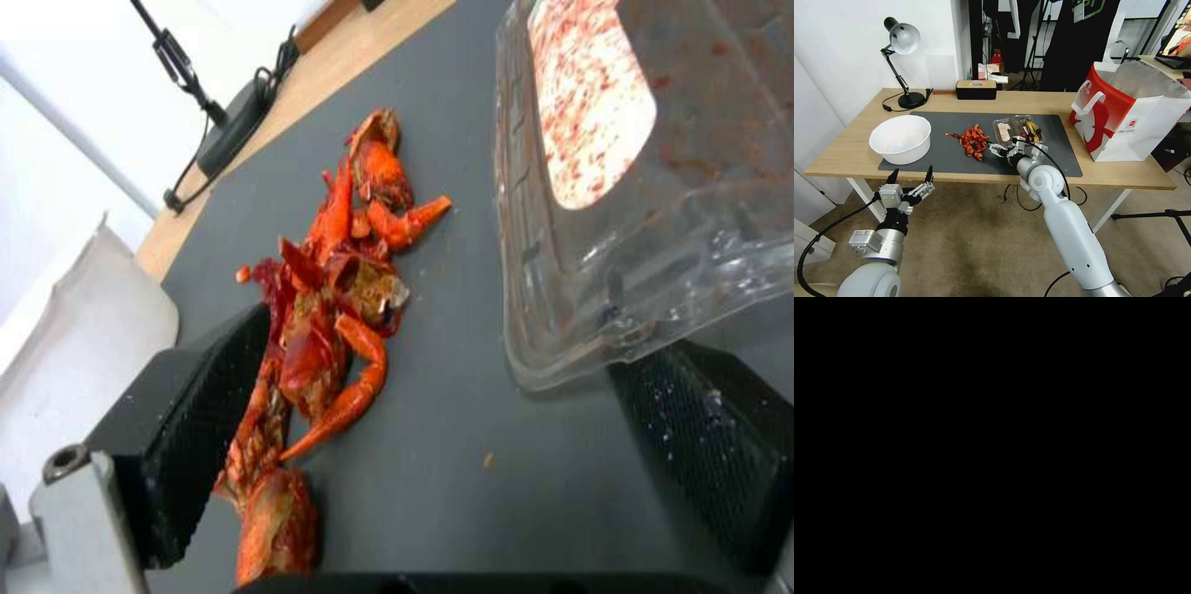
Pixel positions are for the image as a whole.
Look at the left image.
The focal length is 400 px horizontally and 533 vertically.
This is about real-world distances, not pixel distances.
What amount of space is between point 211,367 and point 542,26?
0.177 meters

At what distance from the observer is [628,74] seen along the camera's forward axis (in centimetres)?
13.2

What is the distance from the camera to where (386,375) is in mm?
172

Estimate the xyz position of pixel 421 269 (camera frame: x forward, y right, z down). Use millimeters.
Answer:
(190, 11, -10)

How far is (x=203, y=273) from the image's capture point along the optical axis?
0.401m

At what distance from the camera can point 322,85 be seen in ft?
1.502

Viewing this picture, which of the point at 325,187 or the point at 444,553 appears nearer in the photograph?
the point at 444,553

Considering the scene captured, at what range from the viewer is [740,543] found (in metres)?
0.074

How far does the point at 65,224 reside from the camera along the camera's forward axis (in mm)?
950

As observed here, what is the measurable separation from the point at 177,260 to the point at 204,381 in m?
0.472

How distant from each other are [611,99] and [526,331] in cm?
6.4

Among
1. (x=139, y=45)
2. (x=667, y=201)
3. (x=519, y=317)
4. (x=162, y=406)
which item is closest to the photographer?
(x=162, y=406)

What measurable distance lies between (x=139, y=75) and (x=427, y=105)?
0.824 m

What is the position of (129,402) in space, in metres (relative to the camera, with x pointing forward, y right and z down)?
(0.078, -0.053, 0.015)

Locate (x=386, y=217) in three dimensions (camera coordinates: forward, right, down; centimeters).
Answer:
(20.3, -0.6, -3.1)

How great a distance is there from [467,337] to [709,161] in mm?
84

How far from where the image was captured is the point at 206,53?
743mm

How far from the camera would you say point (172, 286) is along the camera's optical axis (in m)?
0.451

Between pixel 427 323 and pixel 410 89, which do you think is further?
pixel 410 89

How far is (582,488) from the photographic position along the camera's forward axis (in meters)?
0.107

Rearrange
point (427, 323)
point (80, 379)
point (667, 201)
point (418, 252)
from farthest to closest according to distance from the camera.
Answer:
point (80, 379)
point (418, 252)
point (427, 323)
point (667, 201)

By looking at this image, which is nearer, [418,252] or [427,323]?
[427,323]
